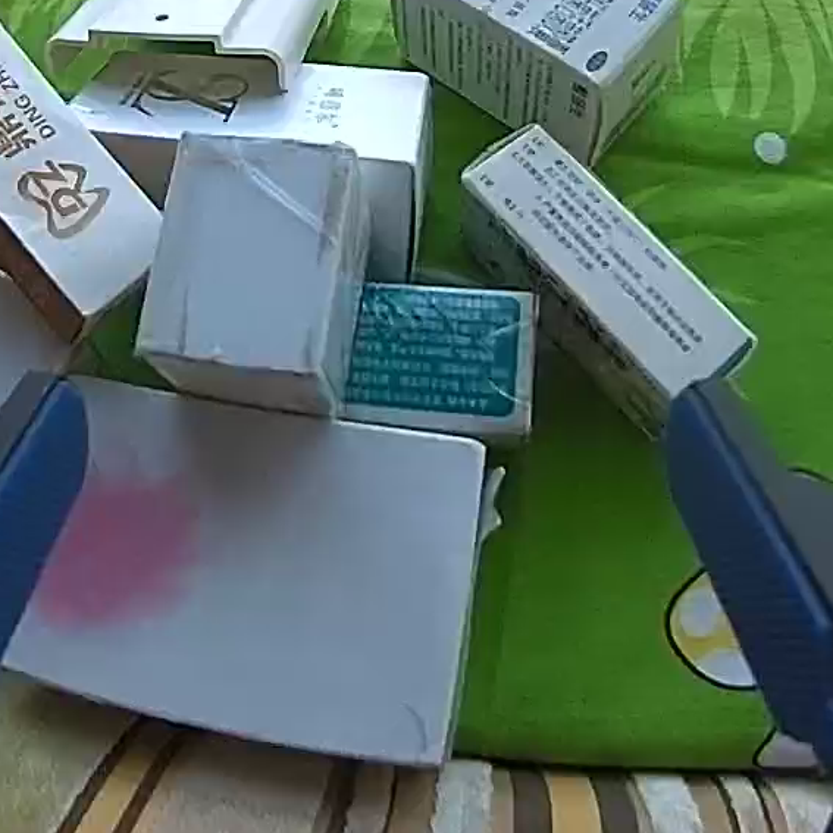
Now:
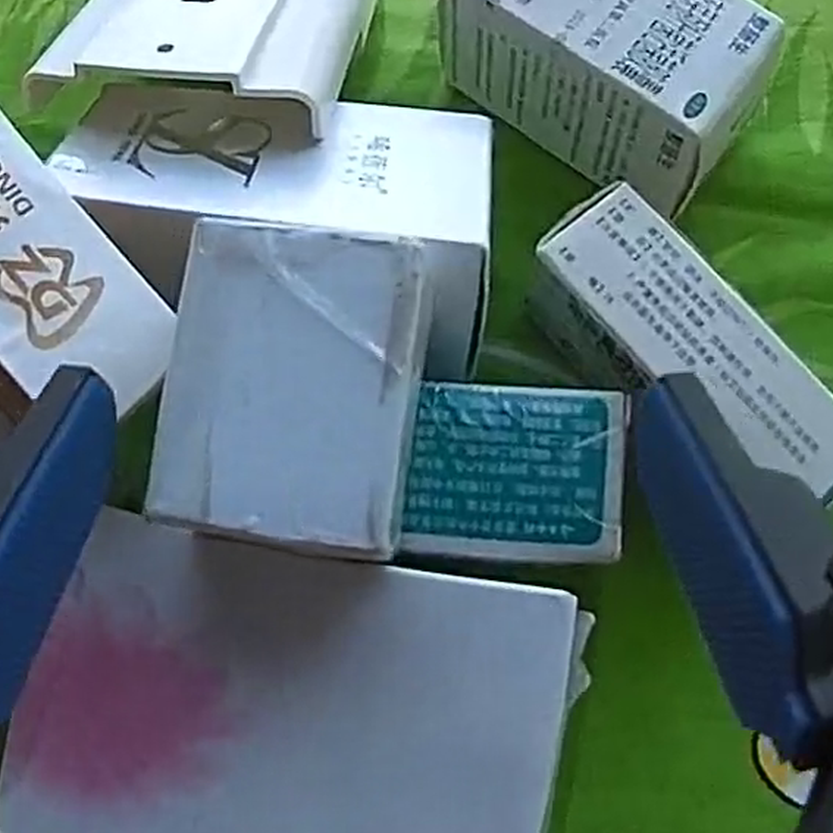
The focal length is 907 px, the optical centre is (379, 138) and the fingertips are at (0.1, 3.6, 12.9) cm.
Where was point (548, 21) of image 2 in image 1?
out of view
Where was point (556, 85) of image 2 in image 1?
[485, 52]
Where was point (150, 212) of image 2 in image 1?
[147, 140]
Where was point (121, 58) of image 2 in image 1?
[126, 25]
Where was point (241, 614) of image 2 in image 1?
[211, 461]
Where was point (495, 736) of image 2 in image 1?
[418, 564]
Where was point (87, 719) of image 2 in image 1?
[82, 553]
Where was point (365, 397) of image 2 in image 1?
[308, 258]
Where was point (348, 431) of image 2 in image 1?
[296, 289]
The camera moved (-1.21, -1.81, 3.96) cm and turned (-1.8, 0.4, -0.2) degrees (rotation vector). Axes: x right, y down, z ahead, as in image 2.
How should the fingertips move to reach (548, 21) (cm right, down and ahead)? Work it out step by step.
Match in image 1: out of view, so can't triangulate
Depth ≈ 18.5 cm
Right of the camera = (x - centre x) * depth / focal length = (548 - 379) * 18.5 / 907 = 3.4 cm
Down from the camera = (y - centre y) * depth / focal length = (21 - 138) * 18.5 / 907 = -2.4 cm
Offset = (right, down, depth) - fingertips = (3.4, -2.4, 18.5) - (0.1, 3.6, 12.9) = (3.3, -6.0, 5.6) cm
Would closing now pinch that exact spot? no
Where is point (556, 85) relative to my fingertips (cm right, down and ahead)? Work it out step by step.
Match in image 1: (485, 52)
Lens distortion: small
Corrected for the turn = (485, 52) rotated by (1.8, -0.4, 0.2) degrees = (479, 24)
Shift in x = 479 - 556 = -77 px
Pixels from centre = 479 - 379 = 100 px
Depth = (focal length * move right - pixels from centre * move ahead) / shift = (907 * (-1.21) - 100 * 3.96) / (-77) = (-1097.47 - 396) / (-77) = -1493.47 / (-77) = 19.4 cm
Right of the camera = (x - centre x) * depth / focal length = (556 - 379) * 19.4 / 907 = 3.8 cm
Down from the camera = (y - centre y) * depth / focal length = (85 - 138) * 19.4 / 907 = -1.1 cm
Offset = (right, down, depth) - fingertips = (3.8, -1.1, 19.4) - (0.1, 3.6, 12.9) = (3.7, -4.7, 6.5) cm
Would closing now pinch that exact spot? no
